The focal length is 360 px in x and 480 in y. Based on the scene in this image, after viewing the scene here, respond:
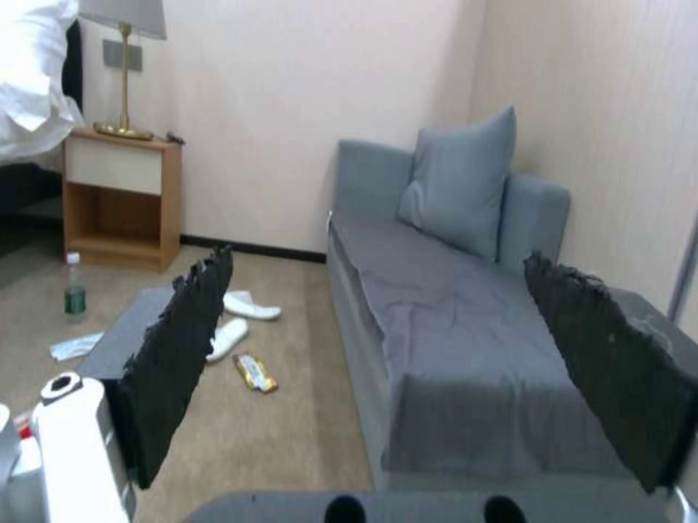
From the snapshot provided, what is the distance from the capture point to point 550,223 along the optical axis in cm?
129.7

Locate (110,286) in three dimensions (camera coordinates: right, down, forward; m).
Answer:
(-0.974, 0.076, 1.426)

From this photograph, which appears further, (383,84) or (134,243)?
(383,84)

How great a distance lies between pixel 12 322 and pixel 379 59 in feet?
5.95

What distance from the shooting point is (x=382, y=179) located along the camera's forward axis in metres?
1.96

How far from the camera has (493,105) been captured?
184.7 cm

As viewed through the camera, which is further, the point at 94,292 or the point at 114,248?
the point at 114,248

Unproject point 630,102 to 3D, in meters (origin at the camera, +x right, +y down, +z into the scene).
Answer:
(0.868, -0.369, 1.079)

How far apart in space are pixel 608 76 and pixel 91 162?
1.97 m

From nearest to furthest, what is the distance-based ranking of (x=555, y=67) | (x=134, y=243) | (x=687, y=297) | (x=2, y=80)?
(x=687, y=297) → (x=2, y=80) → (x=555, y=67) → (x=134, y=243)

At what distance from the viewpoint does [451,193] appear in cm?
160.1

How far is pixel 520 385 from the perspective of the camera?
68.5 centimetres

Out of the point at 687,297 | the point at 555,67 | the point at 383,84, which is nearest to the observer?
the point at 687,297

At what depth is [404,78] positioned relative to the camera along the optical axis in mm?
2025

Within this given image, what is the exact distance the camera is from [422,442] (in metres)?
0.66

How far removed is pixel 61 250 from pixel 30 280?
310mm

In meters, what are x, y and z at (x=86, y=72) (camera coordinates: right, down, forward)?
(-1.323, -0.717, 1.764)

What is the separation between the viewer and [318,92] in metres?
1.96

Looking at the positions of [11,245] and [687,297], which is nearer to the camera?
[687,297]

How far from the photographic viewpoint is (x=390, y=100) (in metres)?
2.03

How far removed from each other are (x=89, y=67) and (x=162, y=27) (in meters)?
0.56

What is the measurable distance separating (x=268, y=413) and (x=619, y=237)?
113.6cm

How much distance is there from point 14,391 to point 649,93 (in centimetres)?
183.5
